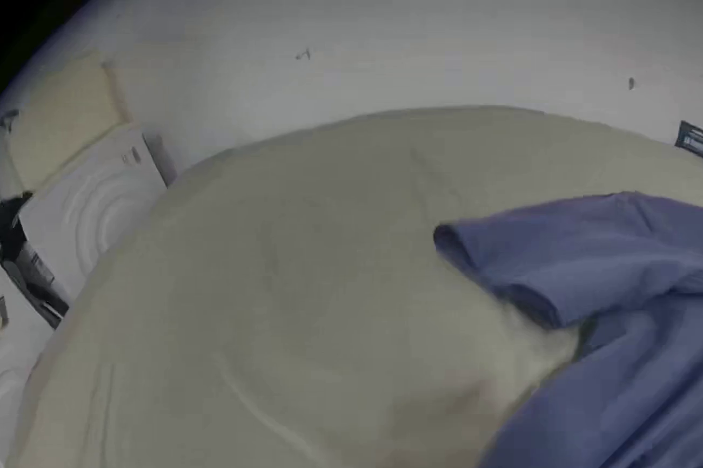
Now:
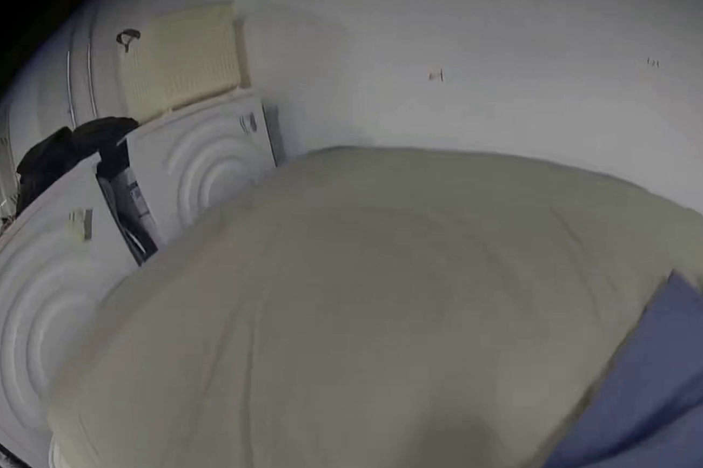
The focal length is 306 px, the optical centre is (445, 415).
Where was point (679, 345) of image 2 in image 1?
[545, 250]
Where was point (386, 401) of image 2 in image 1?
[187, 416]
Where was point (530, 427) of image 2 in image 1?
[314, 408]
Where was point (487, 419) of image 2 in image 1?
[268, 411]
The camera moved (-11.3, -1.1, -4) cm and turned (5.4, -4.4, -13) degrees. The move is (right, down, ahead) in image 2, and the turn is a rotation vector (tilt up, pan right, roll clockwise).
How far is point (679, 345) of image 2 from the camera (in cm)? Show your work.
Match in image 1: (545, 250)
Lens distortion: too large to triangulate
Estimated depth ≈ 22.7 cm
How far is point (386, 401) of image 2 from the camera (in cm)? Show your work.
Match in image 1: (187, 416)
Lens distortion: too large to triangulate
Estimated depth ≈ 20.6 cm
